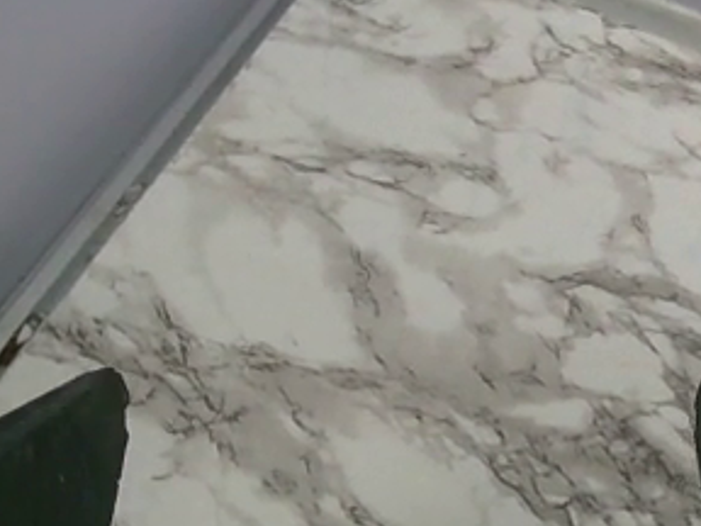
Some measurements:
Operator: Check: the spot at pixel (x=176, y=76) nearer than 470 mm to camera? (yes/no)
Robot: No
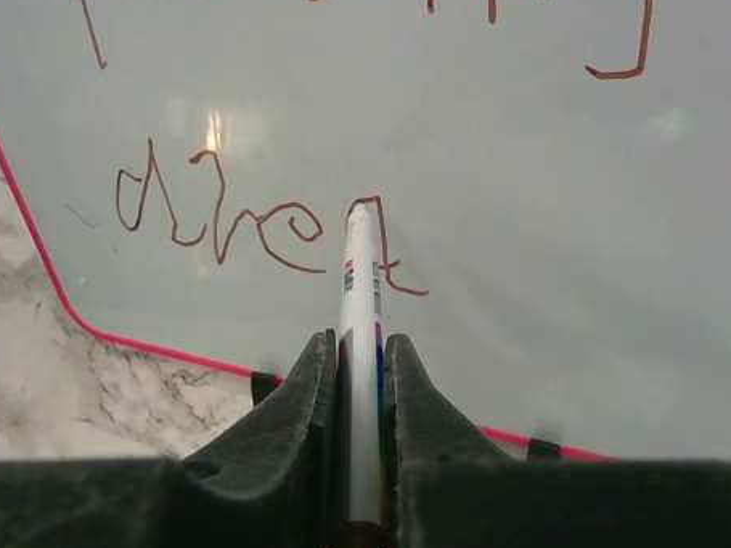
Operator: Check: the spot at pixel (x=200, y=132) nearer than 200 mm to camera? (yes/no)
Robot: No
